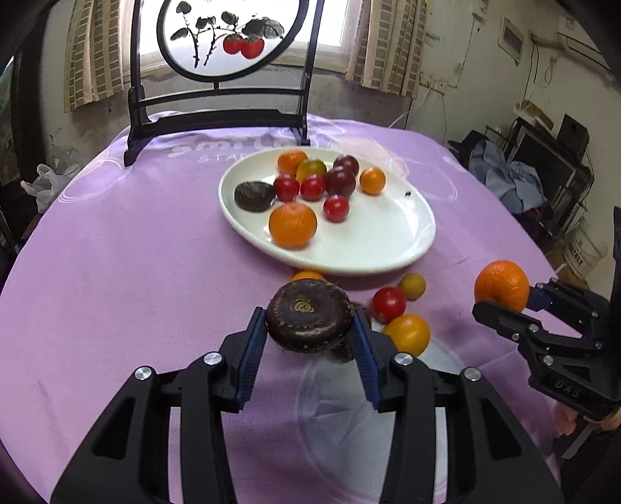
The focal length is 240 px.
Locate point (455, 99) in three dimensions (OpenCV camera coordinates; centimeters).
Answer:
(83.4, -87.5, 92.8)

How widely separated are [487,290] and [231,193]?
0.260 m

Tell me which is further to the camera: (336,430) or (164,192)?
(164,192)

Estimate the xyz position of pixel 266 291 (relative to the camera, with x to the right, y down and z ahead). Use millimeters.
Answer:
(-35, 31, 200)

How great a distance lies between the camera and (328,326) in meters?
0.103

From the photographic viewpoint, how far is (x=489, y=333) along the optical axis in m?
0.192

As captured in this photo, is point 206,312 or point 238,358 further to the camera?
point 206,312

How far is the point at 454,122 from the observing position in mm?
1027

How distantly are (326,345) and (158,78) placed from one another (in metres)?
1.187

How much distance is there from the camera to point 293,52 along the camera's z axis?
29.43 inches

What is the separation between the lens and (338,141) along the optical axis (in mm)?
441

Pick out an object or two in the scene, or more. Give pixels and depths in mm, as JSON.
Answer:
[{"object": "dark fruit", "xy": [309, 321], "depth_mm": 105}]

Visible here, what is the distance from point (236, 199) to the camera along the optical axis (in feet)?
0.808

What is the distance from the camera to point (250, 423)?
12.6 centimetres

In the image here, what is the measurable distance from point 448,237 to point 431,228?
0.081m

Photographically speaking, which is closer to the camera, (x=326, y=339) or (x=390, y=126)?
(x=326, y=339)

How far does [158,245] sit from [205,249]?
0.054 m

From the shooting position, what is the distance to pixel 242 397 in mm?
69
